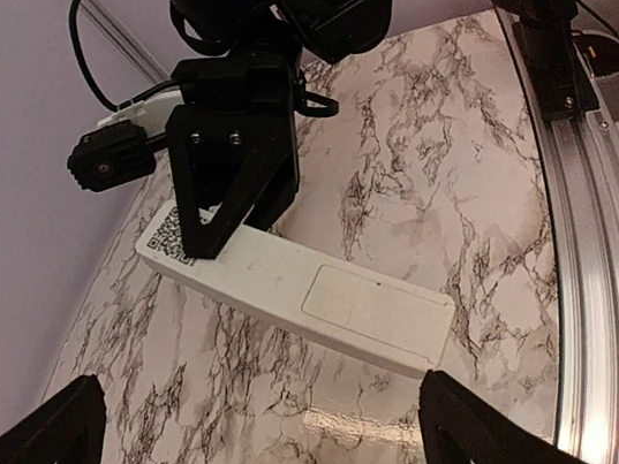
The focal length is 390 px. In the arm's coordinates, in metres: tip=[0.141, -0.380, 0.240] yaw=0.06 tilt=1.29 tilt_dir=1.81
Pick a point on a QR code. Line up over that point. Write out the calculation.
QR code: at (164, 242)
Where the gripper would land: (430, 458)
Gap right in the image ≈ -0.058 m
Gap up in the image ≈ 0.088 m
Image right, in the arm's axes = (cos(yaw), sin(yaw)) = (cos(0.06), sin(0.06)) = (0.998, 0.060)
Image up, in the arm's axes = (-sin(yaw), cos(yaw)) = (-0.060, 0.998)
Move = gap right × image right + gap up × image up = -0.058 × (0.998, 0.060) + 0.088 × (-0.060, 0.998) = (-0.063, 0.084) m
Target = tip + move = (0.141, -0.380) + (-0.063, 0.084) = (0.078, -0.296) m
Length of the move = √((-0.063)² + 0.084²) = 0.105 m
Lined up to begin with (within 0.02 m)? 0.105 ≥ 0.02, so no
